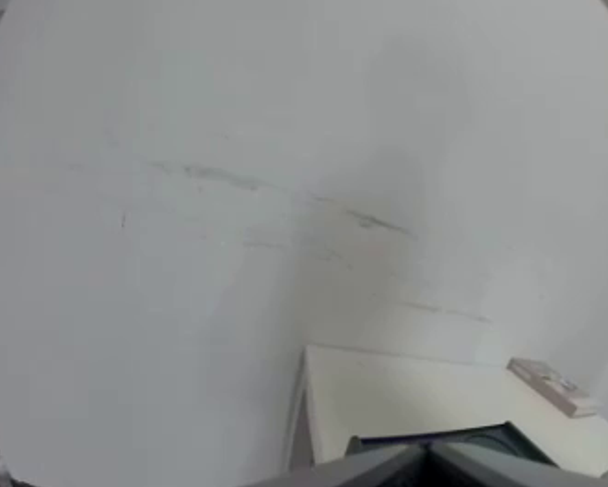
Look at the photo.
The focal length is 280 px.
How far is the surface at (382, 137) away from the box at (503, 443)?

about 55.8 cm

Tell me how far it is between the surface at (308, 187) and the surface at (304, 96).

about 16.4 cm

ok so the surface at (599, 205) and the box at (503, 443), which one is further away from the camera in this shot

the surface at (599, 205)

